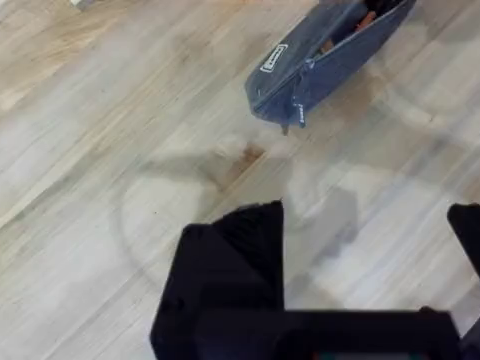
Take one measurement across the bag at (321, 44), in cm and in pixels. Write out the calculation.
True size ≈ 8.3 cm
Edge pixels: (299, 23), (351, 74)
Size in the image = √((351 − 299)² + (74 − 23)²) = 73 px
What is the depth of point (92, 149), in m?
0.416
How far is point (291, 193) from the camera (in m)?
0.452
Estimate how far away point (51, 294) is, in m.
0.405
